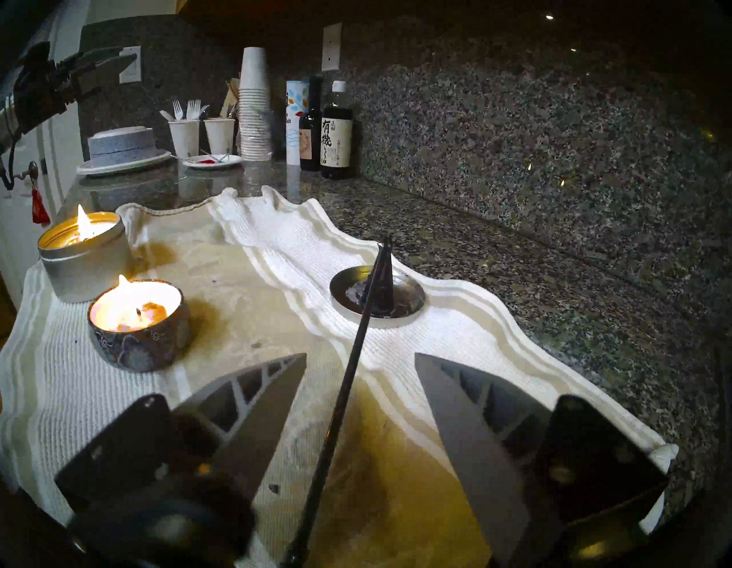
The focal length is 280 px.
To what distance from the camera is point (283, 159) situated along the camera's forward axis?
809 mm

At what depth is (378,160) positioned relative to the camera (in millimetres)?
615

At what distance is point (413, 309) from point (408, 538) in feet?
0.499

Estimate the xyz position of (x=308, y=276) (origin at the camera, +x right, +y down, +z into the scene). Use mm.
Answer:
(-49, -4, 259)

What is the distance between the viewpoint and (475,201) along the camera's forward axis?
481 mm

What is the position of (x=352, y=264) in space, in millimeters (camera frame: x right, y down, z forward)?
(-10, -18, 289)

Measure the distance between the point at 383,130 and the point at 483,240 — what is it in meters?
0.343

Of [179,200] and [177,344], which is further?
[179,200]

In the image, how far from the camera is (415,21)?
0.438 meters

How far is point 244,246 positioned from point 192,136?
2.196 feet

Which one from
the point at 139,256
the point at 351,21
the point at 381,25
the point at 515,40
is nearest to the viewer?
the point at 139,256

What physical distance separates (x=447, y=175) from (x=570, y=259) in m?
0.257

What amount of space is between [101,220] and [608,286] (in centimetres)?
57.6

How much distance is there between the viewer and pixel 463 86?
42.6 centimetres

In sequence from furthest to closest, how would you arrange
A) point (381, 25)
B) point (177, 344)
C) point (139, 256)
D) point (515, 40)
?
point (381, 25) → point (515, 40) → point (139, 256) → point (177, 344)

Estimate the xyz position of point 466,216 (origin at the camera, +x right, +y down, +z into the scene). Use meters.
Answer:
(0.189, -0.116, 0.489)

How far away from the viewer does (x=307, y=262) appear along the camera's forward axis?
0.944ft

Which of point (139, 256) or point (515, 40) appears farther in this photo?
point (515, 40)

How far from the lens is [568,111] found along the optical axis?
0.329m

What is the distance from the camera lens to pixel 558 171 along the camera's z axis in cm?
36.9

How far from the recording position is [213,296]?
0.214m

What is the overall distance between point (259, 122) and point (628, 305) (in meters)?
0.867
